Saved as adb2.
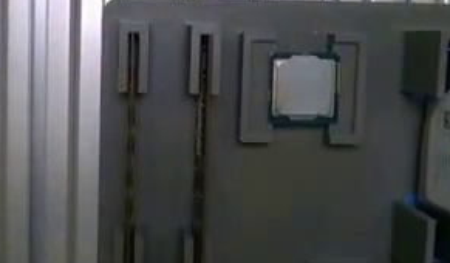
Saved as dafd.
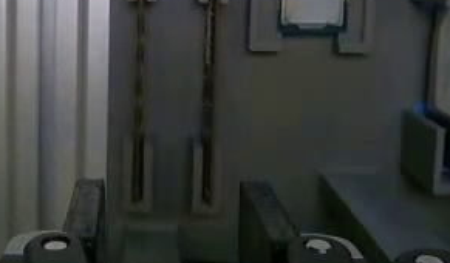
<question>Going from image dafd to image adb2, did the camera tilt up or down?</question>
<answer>up</answer>
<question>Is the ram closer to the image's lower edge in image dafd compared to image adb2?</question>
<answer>no</answer>
